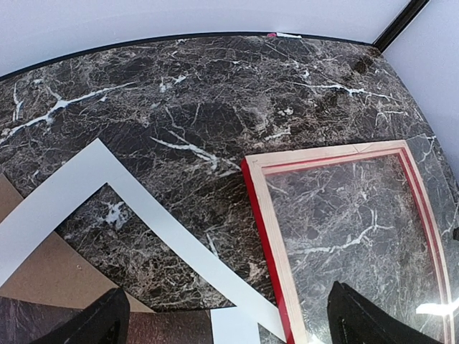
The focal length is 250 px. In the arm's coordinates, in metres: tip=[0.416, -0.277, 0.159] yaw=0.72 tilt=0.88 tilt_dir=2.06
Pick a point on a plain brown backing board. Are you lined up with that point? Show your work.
Plain brown backing board: pixel (54, 277)
Going straight down, the gripper lands at: (189, 288)
Offset right in the image ~ -0.134 m
Offset up in the image ~ -0.003 m
Image right, in the arm's axes = (cos(yaw), sin(yaw)) = (cos(0.72), sin(0.72)) = (0.752, 0.659)
Image up, in the arm's axes = (-sin(yaw), cos(yaw)) = (-0.659, 0.752)
Move = offset right * image right + offset up * image up = -0.134 * (0.752, 0.659) + (-0.003) * (-0.659, 0.752) = (-0.099, -0.091) m
New position = tip + move = (0.416, -0.277) + (-0.099, -0.091) = (0.317, -0.368) m
Length of the move = sqrt((-0.099)**2 + (-0.091)**2) = 0.134 m
Lined up (within 0.02 m)? 0.134 >= 0.02, so no
